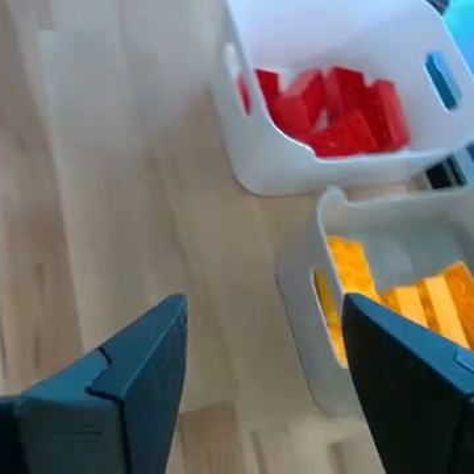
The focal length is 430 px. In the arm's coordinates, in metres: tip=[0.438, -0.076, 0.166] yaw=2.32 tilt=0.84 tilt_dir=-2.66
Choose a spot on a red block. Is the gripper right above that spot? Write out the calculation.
Red block: pixel (302, 103)
Where the gripper would land: (164, 384)
Offset right in the picture ≈ 0.092 m
Offset up in the picture ≈ 0.219 m
Picture right, in the arm's axes = (cos(yaw), sin(yaw)) = (cos(2.32), sin(2.32)) = (-0.681, 0.732)
Picture up, in the arm's axes = (-sin(yaw), cos(yaw)) = (-0.732, -0.681)
Move = offset right × picture right + offset up × picture up = 0.092 × (-0.681, 0.732) + 0.219 × (-0.732, -0.681) = (-0.223, -0.082) m
New position = tip + move = (0.438, -0.076) + (-0.223, -0.082) = (0.215, -0.158) m
Length of the move = √((-0.223)² + (-0.082)²) = 0.238 m
Lined up (within 0.02 m)? 0.238 ≥ 0.02, so no
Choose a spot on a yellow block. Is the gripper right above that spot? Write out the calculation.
Yellow block: pixel (439, 304)
Where the gripper would land: (164, 384)
Offset right in the picture ≈ 0.187 m
Offset up in the picture ≈ 0.058 m
Picture right, in the arm's axes = (cos(yaw), sin(yaw)) = (cos(2.32), sin(2.32)) = (-0.681, 0.732)
Picture up, in the arm's axes = (-sin(yaw), cos(yaw)) = (-0.732, -0.681)
Move = offset right × picture right + offset up × picture up = 0.187 × (-0.681, 0.732) + 0.058 × (-0.732, -0.681) = (-0.170, 0.097) m
New position = tip + move = (0.438, -0.076) + (-0.170, 0.097) = (0.268, 0.021) m
Length of the move = √((-0.170)² + 0.097²) = 0.196 m
Lined up (within 0.02 m)? 0.196 ≥ 0.02, so no
